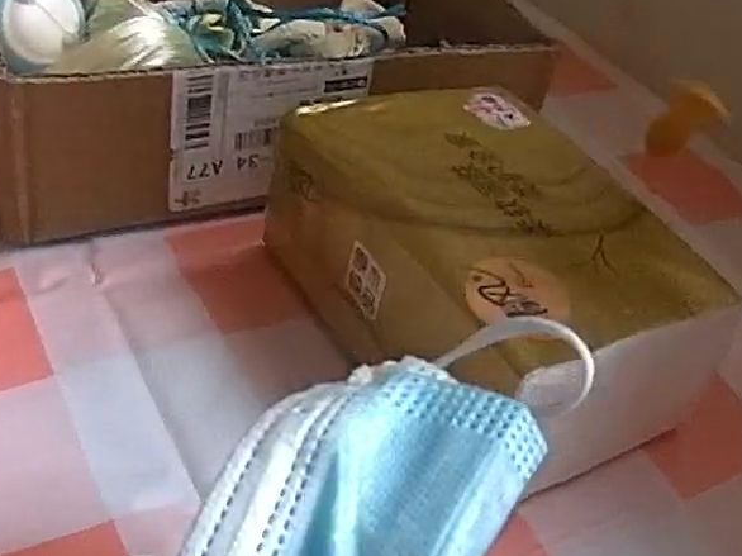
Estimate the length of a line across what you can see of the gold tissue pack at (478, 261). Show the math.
Physical size ≈ 16.0 cm
Opposite edges: (292, 114), (680, 421)
Size in the image = sqrt((680 - 292)^2 + (421 - 114)^2) = 495 px
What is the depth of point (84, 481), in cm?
26.0
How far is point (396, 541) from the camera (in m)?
0.14
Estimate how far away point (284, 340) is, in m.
0.31
